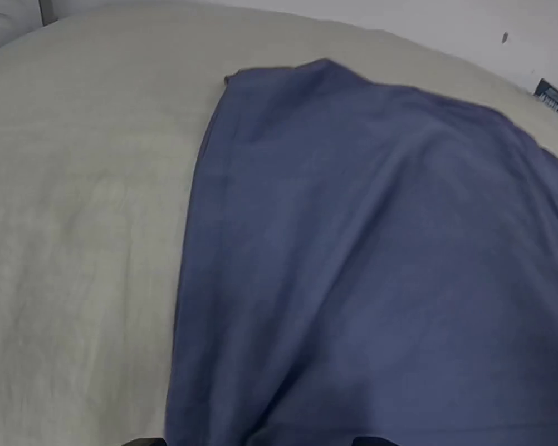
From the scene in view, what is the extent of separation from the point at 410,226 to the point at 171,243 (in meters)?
0.17

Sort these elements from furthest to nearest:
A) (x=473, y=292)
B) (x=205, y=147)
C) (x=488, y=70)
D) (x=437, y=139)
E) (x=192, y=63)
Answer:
(x=488, y=70) > (x=192, y=63) > (x=437, y=139) > (x=205, y=147) > (x=473, y=292)

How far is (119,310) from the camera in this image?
0.493ft

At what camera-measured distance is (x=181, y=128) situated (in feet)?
0.89

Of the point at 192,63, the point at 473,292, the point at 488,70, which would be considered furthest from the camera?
the point at 488,70

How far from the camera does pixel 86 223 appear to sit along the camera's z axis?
186 mm

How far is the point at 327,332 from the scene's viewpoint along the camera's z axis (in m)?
0.17

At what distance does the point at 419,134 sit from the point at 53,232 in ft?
1.22

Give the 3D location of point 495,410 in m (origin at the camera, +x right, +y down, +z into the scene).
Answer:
(0.146, 0.111, 0.149)

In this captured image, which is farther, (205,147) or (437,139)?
(437,139)

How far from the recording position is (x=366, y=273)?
196 mm

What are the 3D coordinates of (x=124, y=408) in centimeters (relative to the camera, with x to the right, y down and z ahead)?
(-7.3, 8.3, 11.7)

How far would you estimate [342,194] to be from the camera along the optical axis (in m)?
0.24

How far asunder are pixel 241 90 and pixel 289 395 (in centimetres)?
28.1

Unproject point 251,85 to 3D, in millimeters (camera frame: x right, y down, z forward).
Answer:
(-26, -145, 315)

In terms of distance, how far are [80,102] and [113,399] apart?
32.0 cm

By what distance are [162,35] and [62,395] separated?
58.3 centimetres

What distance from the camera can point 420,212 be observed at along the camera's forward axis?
0.818 ft

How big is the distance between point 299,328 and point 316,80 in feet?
0.95

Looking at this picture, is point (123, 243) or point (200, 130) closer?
point (123, 243)

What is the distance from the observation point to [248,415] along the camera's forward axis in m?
0.13

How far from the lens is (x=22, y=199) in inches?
7.62

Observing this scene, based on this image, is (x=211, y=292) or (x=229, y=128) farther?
(x=229, y=128)
